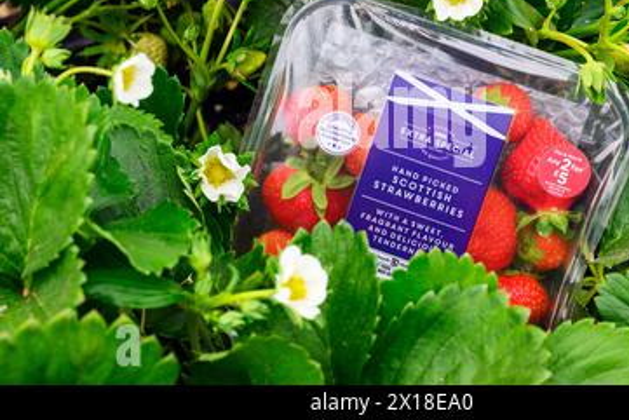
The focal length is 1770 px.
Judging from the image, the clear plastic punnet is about 7.0 inches long.
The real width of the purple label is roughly 2.3 inches.
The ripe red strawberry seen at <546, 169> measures 1.6 inches across.
